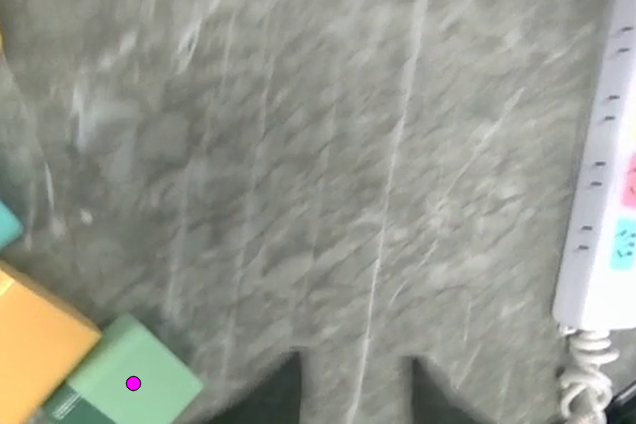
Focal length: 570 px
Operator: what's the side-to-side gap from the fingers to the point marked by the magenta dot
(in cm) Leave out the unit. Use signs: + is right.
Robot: -8.5
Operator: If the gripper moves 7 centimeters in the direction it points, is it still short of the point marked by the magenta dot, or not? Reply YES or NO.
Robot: NO.
